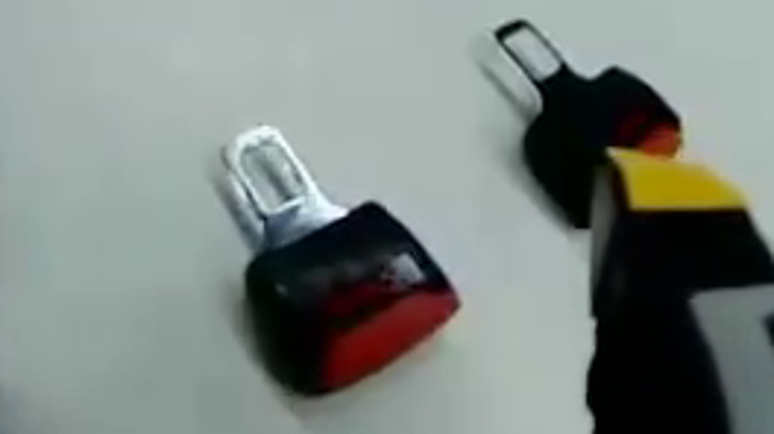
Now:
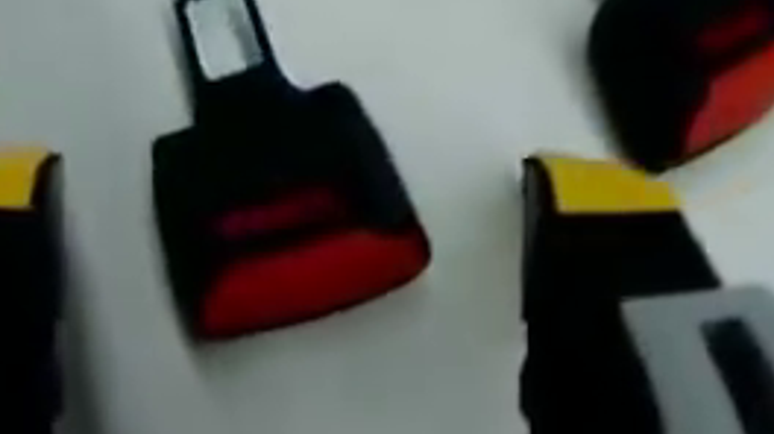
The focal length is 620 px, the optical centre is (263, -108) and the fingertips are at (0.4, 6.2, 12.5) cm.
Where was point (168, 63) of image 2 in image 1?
[224, 212]
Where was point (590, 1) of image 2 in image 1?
[519, 122]
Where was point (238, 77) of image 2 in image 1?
[289, 210]
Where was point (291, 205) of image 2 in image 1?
[368, 283]
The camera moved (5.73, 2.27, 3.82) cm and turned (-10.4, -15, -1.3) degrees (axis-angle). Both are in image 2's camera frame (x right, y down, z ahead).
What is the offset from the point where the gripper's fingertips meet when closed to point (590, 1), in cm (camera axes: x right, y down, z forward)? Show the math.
Same point in image 1: (519, 122)
Lens distortion: noticeable, but triangulation still works here
With the camera's turn undone = (519, 122) rotated by (10.4, 15, 1.3) degrees = (711, 34)
Shift in x = 711 − 590 = 121 px
Pixels from centre = 711 − 263 = 448 px
Depth = (focal length × move right − pixels from centre × move ahead) ÷ shift = (620 × 5.73 − 448 × 3.82) ÷ 121 = (3552.6 − 1711.36) ÷ 121 = 1841.24 ÷ 121 = 15.2 cm
Right of the camera ≈ 9.0 cm
Down from the camera ≈ 3.0 cm
Offset = (right, down, depth) − fingertips = (9.0, 3.0, 15.2) − (0.4, 6.2, 12.5) = (8.6, -3.2, 2.7) cm
Would the fingertips close on that exact spot? no
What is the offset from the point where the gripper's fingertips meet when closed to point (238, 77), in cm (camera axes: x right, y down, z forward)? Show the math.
Same point in image 1: (289, 210)
Lens distortion: noticeable, but triangulation still works here
With the camera's turn undone = (289, 210) rotated by (10.4, 15, 1.3) degrees = (444, 91)
Shift in x = 444 − 238 = 206 px
Pixels from centre = 444 − 263 = 181 px
Depth = (focal length × move right − pixels from centre × move ahead) ÷ shift = (620 × 5.73 − 181 × 3.82) ÷ 206 = (3552.6 − 691.42) ÷ 206 = 2861.18 ÷ 206 = 13.9 cm
Right of the camera ≈ -0.6 cm
Down from the camera ≈ 4.3 cm
Offset = (right, down, depth) − fingertips = (-0.6, 4.3, 13.9) − (0.4, 6.2, 12.5) = (-1.0, -1.9, 1.4) cm
Would the fingertips close on that exact spot? no
